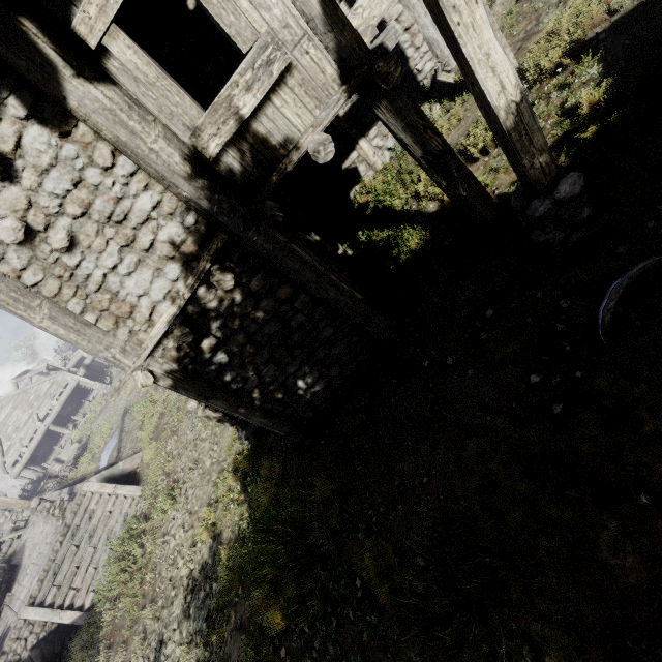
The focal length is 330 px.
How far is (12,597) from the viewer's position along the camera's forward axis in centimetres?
1234

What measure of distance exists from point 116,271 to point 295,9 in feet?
11.6

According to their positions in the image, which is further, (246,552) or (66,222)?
(246,552)

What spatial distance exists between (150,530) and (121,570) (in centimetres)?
125

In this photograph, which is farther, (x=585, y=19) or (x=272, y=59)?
(x=585, y=19)

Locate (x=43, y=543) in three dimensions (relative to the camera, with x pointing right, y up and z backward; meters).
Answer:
(-11.21, -8.30, -12.93)

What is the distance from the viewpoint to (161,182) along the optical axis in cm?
373

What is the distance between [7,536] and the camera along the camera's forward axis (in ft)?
53.5

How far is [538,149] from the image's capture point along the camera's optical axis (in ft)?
11.1

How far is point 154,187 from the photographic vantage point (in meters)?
3.81

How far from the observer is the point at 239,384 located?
5547 millimetres

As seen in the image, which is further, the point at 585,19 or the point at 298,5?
the point at 585,19

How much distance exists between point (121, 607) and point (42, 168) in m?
11.6

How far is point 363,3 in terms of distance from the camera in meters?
5.20

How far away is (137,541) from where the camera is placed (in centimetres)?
1028

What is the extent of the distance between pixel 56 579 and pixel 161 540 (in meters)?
5.08

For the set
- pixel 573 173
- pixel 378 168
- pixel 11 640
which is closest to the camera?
pixel 573 173

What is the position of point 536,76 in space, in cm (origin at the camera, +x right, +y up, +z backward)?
(340, 422, -548)

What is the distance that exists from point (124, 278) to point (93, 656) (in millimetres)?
11593

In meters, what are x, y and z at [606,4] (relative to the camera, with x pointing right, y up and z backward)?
(4.23, 5.01, -5.08)

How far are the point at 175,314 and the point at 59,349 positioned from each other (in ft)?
199

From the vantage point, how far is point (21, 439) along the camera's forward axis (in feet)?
93.2

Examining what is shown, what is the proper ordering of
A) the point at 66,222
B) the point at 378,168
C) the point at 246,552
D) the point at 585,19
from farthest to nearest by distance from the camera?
1. the point at 378,168
2. the point at 246,552
3. the point at 585,19
4. the point at 66,222
